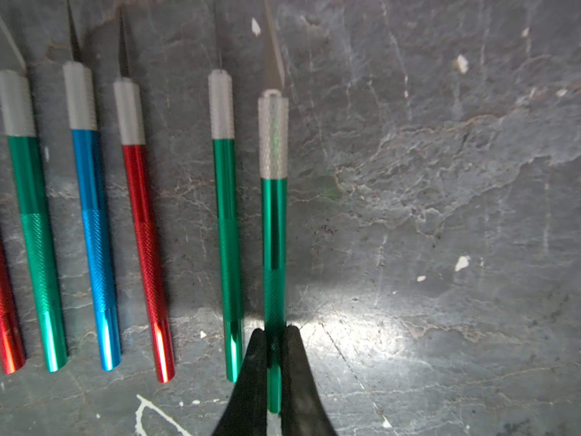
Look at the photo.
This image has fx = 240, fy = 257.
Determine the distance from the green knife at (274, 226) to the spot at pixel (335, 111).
about 4.5cm
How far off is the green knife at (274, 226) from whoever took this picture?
about 8.8cm
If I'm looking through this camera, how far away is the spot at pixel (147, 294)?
about 9.7cm
